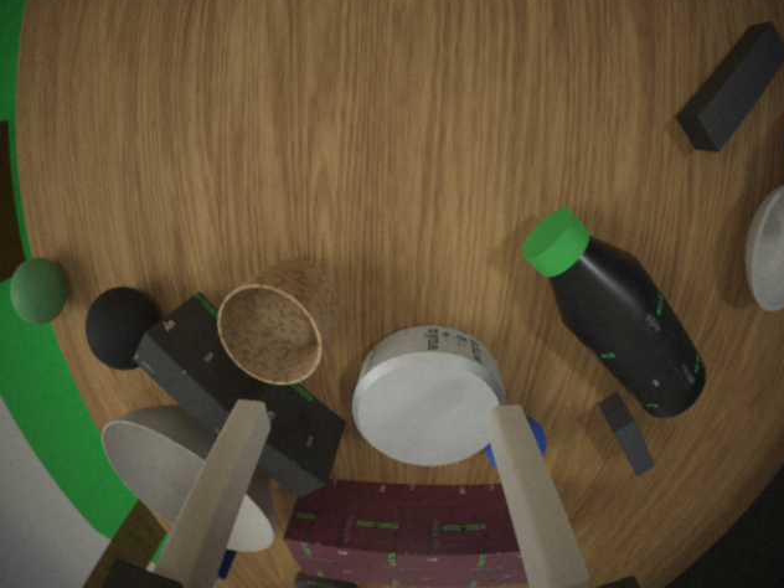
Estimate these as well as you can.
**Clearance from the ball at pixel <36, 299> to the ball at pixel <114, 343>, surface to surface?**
6 centimetres.

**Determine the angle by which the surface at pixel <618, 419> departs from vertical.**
0 degrees.

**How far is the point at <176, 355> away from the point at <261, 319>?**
6 centimetres.

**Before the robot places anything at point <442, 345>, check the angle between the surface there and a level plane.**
89 degrees.

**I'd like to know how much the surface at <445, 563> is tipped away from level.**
0 degrees.

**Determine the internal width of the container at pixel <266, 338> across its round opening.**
5 centimetres.

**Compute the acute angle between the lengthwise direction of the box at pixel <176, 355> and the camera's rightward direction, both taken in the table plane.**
45 degrees.

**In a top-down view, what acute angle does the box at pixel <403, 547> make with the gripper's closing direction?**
3 degrees.

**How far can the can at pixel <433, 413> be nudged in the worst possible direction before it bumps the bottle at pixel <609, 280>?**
4 centimetres.

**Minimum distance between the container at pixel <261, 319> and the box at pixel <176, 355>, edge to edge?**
2 centimetres.

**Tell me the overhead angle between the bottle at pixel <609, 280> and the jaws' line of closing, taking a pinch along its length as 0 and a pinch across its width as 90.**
38 degrees.

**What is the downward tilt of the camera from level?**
66 degrees.

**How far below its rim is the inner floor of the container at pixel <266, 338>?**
4 centimetres.

